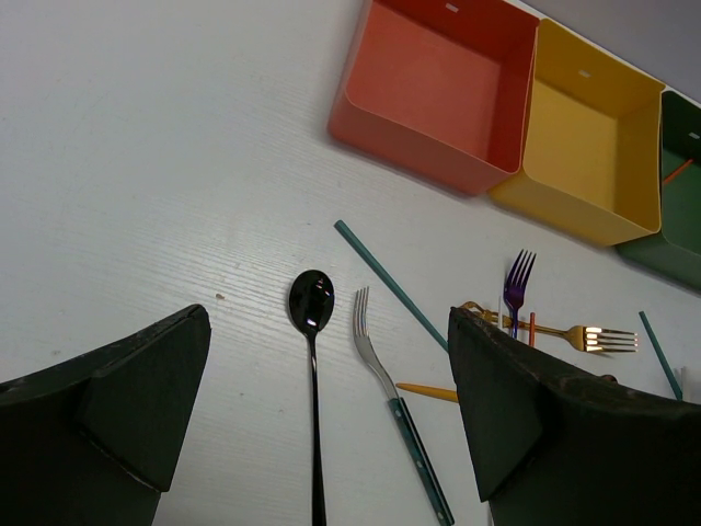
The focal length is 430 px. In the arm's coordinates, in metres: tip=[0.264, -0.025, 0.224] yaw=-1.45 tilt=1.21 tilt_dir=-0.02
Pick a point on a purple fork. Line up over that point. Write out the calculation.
Purple fork: at (515, 285)
Going straight down, the gripper lands at: (242, 361)
Offset right in the image ≈ 0.269 m
Offset up in the image ≈ 0.083 m
Image right, in the arm's axes = (cos(yaw), sin(yaw)) = (cos(-1.45), sin(-1.45)) = (0.121, -0.993)
Image up, in the arm's axes = (-sin(yaw), cos(yaw)) = (0.993, 0.121)
Move = offset right × image right + offset up × image up = 0.269 × (0.121, -0.993) + 0.083 × (0.993, 0.121) = (0.115, -0.257) m
Target = tip + move = (0.264, -0.025) + (0.115, -0.257) = (0.379, -0.282) m
Length of the move = √(0.115² + (-0.257)²) = 0.282 m
Lined up already (within 0.02 m)? 0.282 ≥ 0.02, so no
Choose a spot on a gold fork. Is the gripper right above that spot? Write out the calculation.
Gold fork: at (585, 339)
Going straight down, the gripper lands at: (242, 361)
Offset right in the image ≈ 0.354 m
Offset up in the image ≈ 0.032 m
Image right, in the arm's axes = (cos(yaw), sin(yaw)) = (cos(-1.45), sin(-1.45)) = (0.121, -0.993)
Image up, in the arm's axes = (-sin(yaw), cos(yaw)) = (0.993, 0.121)
Move = offset right × image right + offset up × image up = 0.354 × (0.121, -0.993) + 0.032 × (0.993, 0.121) = (0.075, -0.348) m
Target = tip + move = (0.264, -0.025) + (0.075, -0.348) = (0.339, -0.373) m
Length of the move = √(0.075² + (-0.348)²) = 0.356 m
Lined up (within 0.02 m)? 0.356 ≥ 0.02, so no
